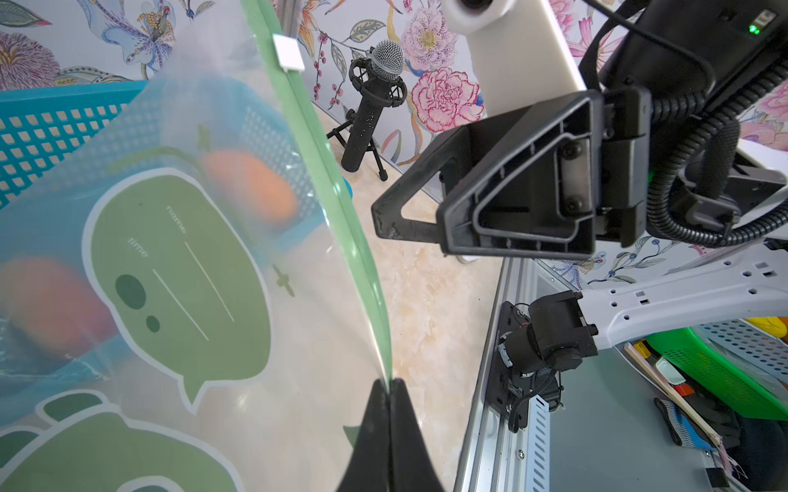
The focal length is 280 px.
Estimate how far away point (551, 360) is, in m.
0.376
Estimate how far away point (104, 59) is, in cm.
42.2
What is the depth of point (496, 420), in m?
0.402
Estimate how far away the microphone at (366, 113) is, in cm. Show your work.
Physical size: about 22.5 cm
Edge pixels: (353, 171), (384, 40)
Apparent size = sqrt((384 - 353)^2 + (171 - 40)^2) = 135 px
Distance from the camera = focal length * physical size / apparent size = 280 * 22.5 / 135 = 46.7 cm
